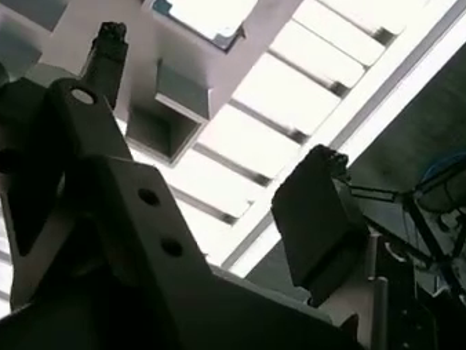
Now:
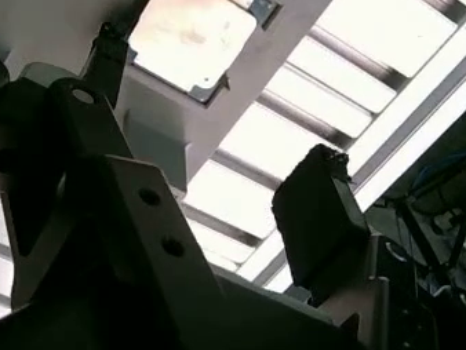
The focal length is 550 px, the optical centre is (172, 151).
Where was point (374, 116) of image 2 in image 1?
[366, 68]
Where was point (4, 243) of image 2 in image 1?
hidden
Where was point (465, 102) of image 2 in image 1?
[443, 57]
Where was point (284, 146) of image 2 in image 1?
[290, 96]
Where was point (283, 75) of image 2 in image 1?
[289, 28]
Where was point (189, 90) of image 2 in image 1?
[212, 38]
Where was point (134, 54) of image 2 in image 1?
[169, 6]
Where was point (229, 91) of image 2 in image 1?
[245, 40]
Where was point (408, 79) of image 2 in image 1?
[395, 36]
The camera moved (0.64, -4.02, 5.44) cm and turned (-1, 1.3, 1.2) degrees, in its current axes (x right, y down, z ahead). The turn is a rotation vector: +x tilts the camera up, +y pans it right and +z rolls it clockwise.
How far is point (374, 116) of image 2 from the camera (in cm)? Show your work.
Same point in image 1: (366, 68)
Lens distortion: small
Corrected for the turn = (366, 68) rotated by (1, -1.3, -1.2) degrees = (351, 55)
Shift in y = 55 - 116 = -61 px
Pixels from centre = 55 - 151 = -96 px
Depth = (focal length * move down - pixels from centre * move ahead) / shift = (550 * (-4.02) - (-96) * 5.44) / (-61) = (-2211 - (-522.24)) / (-61) = -1688.76 / (-61) = 27.7 cm
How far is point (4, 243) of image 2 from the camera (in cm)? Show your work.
Same point in image 1: hidden, so can't triangulate
Depth by eye ≈ 31.9 cm
